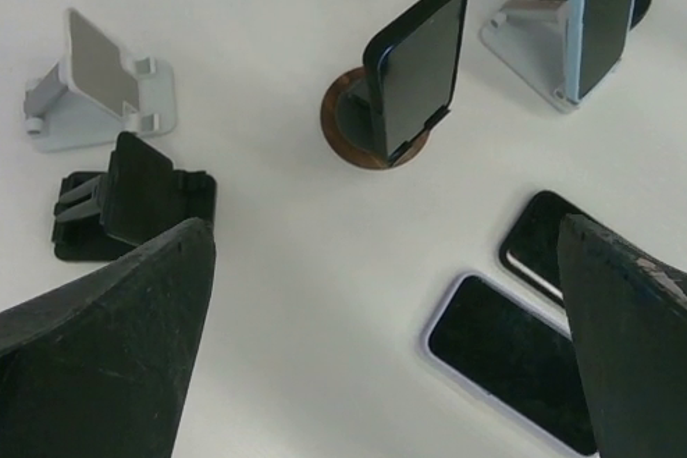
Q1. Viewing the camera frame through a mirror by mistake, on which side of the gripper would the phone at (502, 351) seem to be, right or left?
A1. left

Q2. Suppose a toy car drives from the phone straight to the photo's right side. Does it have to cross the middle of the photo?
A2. no

